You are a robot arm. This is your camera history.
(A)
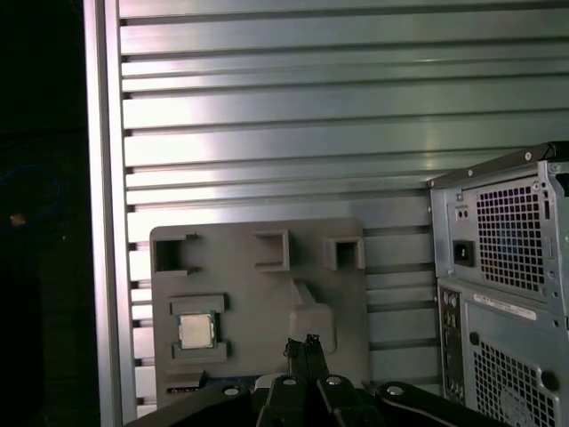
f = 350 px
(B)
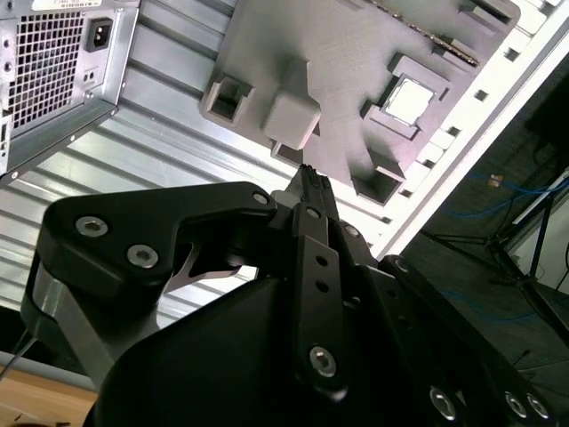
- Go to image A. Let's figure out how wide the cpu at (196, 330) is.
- 3.5 centimeters
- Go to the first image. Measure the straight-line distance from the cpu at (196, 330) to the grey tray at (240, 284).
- 6.1 centimeters
